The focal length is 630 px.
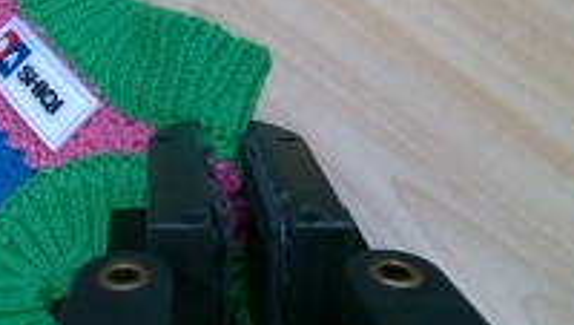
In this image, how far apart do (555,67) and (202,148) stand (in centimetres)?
13.6

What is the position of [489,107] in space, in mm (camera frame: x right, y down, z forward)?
(54, -15, 185)

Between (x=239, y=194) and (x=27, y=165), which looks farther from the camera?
(x=27, y=165)

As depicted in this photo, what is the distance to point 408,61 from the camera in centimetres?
18.8

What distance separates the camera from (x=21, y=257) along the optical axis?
4.12 inches

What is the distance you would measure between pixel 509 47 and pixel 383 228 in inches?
2.87

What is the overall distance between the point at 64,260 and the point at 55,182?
17 millimetres

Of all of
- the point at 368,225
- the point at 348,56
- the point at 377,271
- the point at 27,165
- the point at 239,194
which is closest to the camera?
the point at 377,271

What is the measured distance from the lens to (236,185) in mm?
96

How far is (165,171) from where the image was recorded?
0.084 m

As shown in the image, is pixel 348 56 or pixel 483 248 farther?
pixel 348 56

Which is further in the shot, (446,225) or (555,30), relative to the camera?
(555,30)

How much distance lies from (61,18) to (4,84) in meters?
0.019

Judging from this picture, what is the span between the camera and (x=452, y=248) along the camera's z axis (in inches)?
6.43

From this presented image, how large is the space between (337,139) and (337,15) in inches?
1.68

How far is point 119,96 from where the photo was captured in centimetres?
11.6

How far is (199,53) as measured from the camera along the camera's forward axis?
0.110 metres

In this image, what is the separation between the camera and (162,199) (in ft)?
0.254

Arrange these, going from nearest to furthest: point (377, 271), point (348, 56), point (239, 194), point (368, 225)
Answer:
point (377, 271) < point (239, 194) < point (368, 225) < point (348, 56)

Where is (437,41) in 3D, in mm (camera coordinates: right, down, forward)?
(43, -36, 193)

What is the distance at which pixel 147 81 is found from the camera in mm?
114

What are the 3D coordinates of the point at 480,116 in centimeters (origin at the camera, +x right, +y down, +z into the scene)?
(5.2, -1.3, 18.3)
